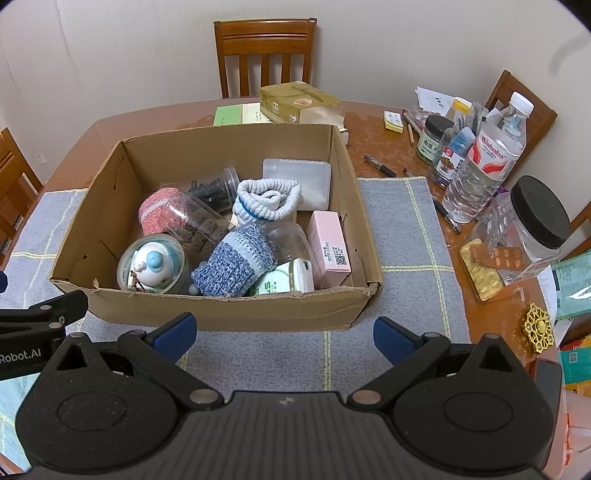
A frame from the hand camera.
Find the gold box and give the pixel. (296,101)
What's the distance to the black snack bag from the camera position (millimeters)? Not in frame.
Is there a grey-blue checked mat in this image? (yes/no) Yes.
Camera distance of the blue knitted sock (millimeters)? 223 mm.
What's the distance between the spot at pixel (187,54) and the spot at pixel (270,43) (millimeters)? 332 mm.
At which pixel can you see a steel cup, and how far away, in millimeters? No steel cup visible.
